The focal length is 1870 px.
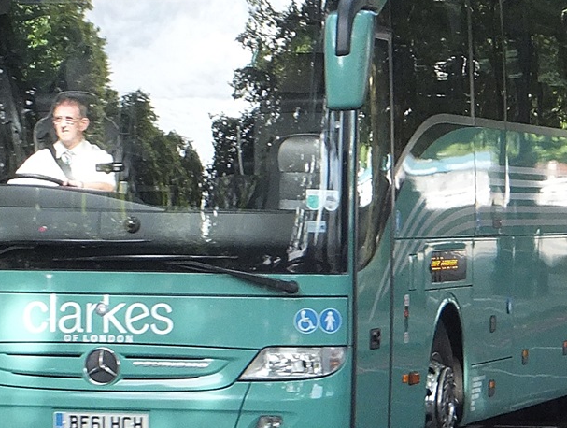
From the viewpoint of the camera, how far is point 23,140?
9.53 meters

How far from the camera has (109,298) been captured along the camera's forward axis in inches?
373

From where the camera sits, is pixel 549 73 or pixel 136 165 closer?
pixel 136 165

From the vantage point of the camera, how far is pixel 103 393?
31.1ft

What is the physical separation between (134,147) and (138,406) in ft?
4.30

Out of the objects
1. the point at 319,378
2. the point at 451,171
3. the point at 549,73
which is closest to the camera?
the point at 319,378

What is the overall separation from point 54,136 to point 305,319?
1.57 meters

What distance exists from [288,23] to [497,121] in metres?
2.87

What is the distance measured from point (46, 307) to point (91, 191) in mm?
658

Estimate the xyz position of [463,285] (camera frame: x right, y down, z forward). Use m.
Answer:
(1.08, 0.43, 11.25)

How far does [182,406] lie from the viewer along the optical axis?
9.39 metres

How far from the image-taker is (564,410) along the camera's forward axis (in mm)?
15178

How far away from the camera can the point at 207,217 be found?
936cm

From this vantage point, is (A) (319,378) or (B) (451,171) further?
(B) (451,171)

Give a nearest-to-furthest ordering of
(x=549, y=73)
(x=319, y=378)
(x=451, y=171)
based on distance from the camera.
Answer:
(x=319, y=378), (x=451, y=171), (x=549, y=73)

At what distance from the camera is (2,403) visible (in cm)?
959

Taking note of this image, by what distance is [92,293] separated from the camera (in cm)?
949

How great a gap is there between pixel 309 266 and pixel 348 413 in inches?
30.1

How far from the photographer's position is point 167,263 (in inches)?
370

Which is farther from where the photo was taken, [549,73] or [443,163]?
[549,73]

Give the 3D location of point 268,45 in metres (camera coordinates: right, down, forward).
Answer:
(-0.08, -0.85, 9.44)

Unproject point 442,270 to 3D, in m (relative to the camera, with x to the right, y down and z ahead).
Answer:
(0.92, 0.33, 10.86)

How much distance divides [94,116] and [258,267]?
1.13 meters
